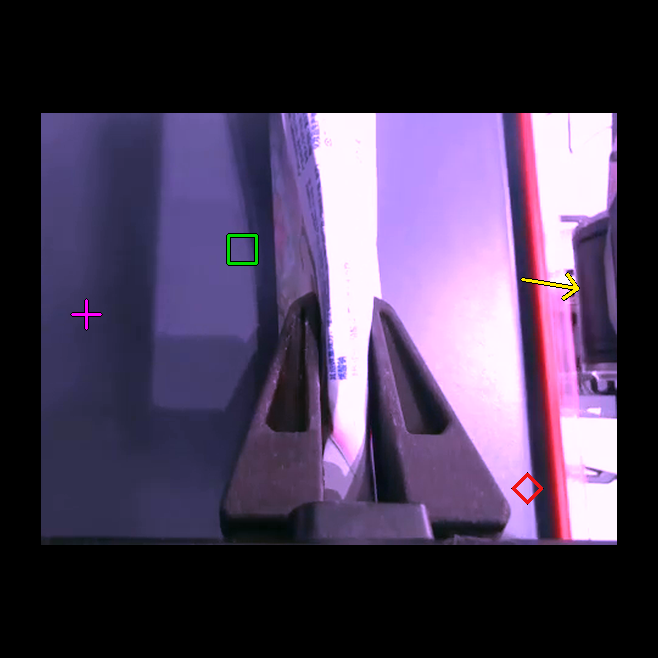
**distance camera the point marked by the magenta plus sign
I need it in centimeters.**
15.9 cm

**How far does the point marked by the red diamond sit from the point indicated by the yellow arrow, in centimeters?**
35.4 cm

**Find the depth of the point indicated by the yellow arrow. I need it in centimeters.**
42.8 cm

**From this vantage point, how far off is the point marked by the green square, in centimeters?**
16.2 cm

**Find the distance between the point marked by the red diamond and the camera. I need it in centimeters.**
14.6 cm

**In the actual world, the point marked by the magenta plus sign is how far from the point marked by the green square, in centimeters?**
7.0 cm

